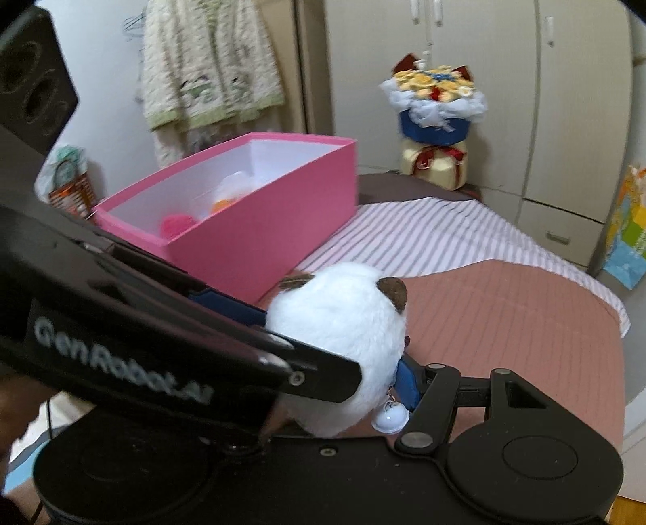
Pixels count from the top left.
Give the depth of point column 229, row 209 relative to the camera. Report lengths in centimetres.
Point column 229, row 209 sits about 22.6 centimetres away.
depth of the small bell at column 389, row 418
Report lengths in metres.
It's about 0.119 metres away.
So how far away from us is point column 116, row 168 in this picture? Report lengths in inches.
46.5 inches or so.
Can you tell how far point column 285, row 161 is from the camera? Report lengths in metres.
The depth is 0.443 metres.
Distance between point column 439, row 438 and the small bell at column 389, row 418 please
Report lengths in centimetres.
I get 6.6 centimetres.
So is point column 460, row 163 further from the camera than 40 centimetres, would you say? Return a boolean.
True
